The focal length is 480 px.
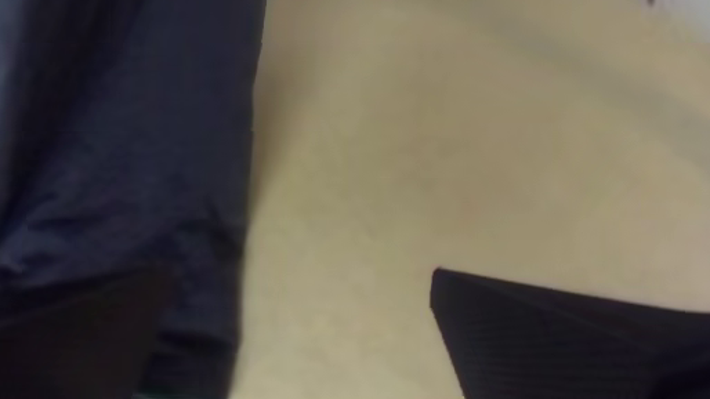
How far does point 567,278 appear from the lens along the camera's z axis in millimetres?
280

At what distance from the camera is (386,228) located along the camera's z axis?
0.296 m

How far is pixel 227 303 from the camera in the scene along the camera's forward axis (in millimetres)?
253

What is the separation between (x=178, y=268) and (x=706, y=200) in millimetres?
410

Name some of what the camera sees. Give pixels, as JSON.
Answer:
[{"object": "hanging shirt", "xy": [109, 54]}]

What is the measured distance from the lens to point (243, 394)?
0.739 feet

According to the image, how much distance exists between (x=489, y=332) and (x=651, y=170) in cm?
34.2

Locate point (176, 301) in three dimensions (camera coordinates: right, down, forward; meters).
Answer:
(-0.098, 0.058, 0.248)

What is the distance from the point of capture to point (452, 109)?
1.208ft

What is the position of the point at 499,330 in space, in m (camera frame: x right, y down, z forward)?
(0.027, 0.025, 0.085)

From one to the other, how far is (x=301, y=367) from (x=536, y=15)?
44.4cm

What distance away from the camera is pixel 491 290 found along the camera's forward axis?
88mm

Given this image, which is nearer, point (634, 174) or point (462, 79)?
point (634, 174)

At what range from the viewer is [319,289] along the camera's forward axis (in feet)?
0.876

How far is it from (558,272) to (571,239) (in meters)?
0.029

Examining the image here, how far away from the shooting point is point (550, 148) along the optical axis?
349 millimetres

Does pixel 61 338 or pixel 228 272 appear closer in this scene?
pixel 61 338

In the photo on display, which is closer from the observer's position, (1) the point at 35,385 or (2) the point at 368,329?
(1) the point at 35,385
